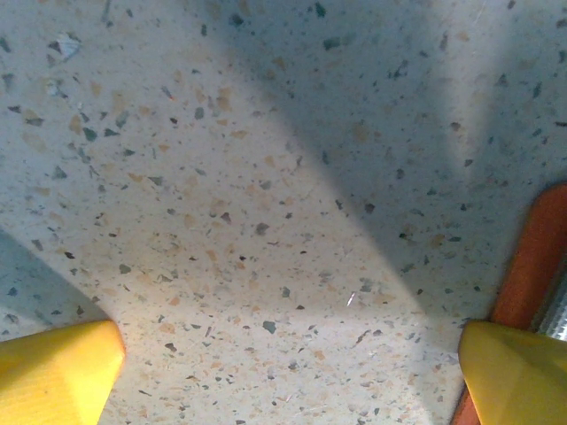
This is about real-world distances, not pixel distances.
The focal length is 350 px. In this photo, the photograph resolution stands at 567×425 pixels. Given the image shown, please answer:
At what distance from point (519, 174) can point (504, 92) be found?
1.8 cm

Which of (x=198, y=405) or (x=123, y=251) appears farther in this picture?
(x=198, y=405)

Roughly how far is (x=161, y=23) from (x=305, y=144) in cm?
3.4

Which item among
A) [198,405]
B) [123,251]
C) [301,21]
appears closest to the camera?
[301,21]

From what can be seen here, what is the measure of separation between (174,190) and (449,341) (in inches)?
3.20

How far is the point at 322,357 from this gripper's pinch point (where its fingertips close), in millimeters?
11

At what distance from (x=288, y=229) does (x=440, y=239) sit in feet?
0.116

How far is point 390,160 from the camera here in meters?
0.071

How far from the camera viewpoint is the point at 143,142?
7.0 cm

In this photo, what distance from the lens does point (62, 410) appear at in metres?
0.071

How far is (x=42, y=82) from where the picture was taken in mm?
65

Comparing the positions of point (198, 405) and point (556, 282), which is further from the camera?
point (198, 405)

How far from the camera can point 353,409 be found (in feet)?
0.342

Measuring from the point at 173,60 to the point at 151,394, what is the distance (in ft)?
0.304

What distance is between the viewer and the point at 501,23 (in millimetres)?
61

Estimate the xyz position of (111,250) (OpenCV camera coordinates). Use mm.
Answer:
(-40, 9, 80)

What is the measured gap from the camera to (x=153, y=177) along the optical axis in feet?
0.239

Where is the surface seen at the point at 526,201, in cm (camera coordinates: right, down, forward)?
(5.4, -0.2, 7.5)

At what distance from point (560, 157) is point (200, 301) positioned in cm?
8.7

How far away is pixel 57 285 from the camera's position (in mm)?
85

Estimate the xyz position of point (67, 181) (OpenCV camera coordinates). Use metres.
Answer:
(-0.046, -0.007, 0.073)

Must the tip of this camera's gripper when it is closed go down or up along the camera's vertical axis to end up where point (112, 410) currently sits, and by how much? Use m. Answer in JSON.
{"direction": "down", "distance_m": 0.027}

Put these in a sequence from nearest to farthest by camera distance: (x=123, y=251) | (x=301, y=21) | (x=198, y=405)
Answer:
1. (x=301, y=21)
2. (x=123, y=251)
3. (x=198, y=405)

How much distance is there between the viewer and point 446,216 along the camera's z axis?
0.252 ft

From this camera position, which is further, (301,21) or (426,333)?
(426,333)

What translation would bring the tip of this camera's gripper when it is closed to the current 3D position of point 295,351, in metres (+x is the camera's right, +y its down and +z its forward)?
(0.002, 0.004, 0.001)

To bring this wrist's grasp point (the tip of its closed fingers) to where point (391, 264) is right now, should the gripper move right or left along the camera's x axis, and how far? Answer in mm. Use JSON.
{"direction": "right", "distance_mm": 24}
